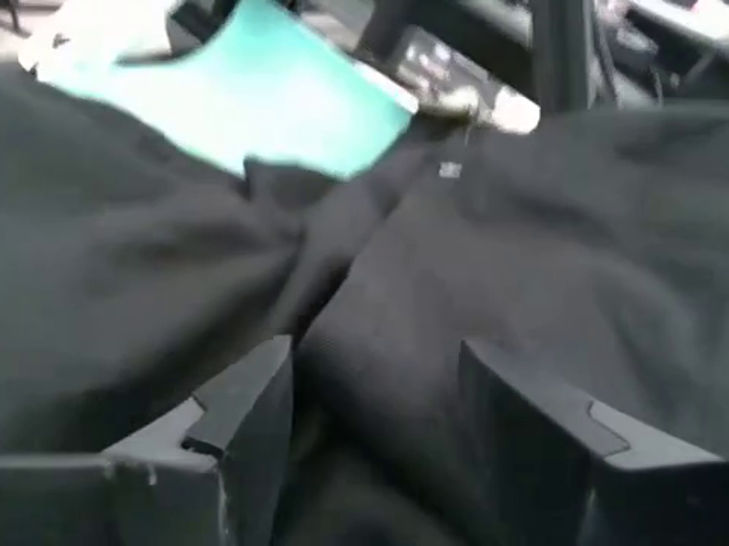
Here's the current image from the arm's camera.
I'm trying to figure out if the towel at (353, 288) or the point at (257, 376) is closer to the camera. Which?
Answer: point at (257, 376)
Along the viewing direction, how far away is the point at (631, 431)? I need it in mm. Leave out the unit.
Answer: 67
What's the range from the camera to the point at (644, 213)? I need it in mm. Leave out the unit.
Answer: 177
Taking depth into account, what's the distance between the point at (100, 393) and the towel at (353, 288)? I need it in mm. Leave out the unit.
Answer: 66
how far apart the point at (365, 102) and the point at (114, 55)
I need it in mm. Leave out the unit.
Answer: 109
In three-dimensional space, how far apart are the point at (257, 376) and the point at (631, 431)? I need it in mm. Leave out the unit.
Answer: 55
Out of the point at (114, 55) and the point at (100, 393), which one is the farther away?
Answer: point at (114, 55)
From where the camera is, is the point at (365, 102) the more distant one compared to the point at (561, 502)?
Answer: yep
